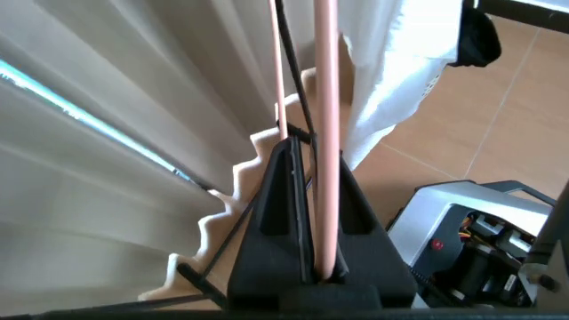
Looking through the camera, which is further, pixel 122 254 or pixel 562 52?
pixel 562 52

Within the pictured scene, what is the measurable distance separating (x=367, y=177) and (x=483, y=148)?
446 millimetres

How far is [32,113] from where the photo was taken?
1.634 feet

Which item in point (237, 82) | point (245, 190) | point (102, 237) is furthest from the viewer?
point (245, 190)

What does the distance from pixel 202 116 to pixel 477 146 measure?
3.365 ft

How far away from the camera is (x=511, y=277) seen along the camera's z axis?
0.774 meters

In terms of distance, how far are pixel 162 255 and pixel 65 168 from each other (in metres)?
0.598

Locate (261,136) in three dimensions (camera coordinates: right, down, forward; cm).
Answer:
(-9.1, -10.8, 131.5)

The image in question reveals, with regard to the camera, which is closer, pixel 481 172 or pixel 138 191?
pixel 138 191

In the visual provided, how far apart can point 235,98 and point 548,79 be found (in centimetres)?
122.6

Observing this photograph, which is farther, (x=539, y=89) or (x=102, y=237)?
(x=539, y=89)

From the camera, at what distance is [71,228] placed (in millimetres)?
654

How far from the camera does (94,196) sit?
69.4 cm

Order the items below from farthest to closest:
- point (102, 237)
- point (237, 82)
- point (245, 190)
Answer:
point (245, 190)
point (237, 82)
point (102, 237)

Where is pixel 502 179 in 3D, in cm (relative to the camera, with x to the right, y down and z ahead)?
(80.3, 6.9, 104.0)

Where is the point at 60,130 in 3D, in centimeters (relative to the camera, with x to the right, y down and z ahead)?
(-42.4, -5.8, 55.0)

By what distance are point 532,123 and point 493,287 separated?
2.233ft

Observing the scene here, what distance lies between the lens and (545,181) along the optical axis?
1.004 metres

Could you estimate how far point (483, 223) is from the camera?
0.854 metres

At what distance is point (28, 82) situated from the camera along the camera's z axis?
1.531 ft

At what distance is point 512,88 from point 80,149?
148.3cm

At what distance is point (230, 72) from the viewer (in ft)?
2.956

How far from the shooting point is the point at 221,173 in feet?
3.728
